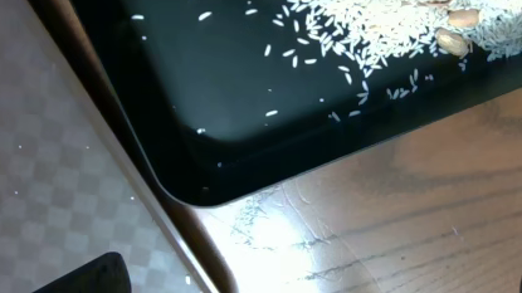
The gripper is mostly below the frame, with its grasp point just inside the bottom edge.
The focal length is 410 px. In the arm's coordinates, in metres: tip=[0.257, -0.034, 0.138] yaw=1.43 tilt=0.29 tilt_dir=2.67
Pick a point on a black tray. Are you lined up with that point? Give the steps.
Black tray: at (196, 81)
Spot straight below the gripper: (296, 172)
Offset right in the image ≈ -0.054 m
Offset up in the image ≈ 0.046 m
Image right, in the arm's axes = (cos(yaw), sin(yaw)) = (cos(1.43), sin(1.43)) = (0.140, 0.990)
Image up, in the arm's axes = (-sin(yaw), cos(yaw)) = (-0.990, 0.140)
Move = offset right * image right + offset up * image up = -0.054 * (0.140, 0.990) + 0.046 * (-0.990, 0.140) = (-0.053, -0.047) m
Target = tip + move = (0.257, -0.034) + (-0.053, -0.047) = (0.204, -0.081) m
Length of the move = sqrt((-0.053)^2 + (-0.047)^2) = 0.071 m
Lined up (within 0.02 m)? 0.071 >= 0.02, so no
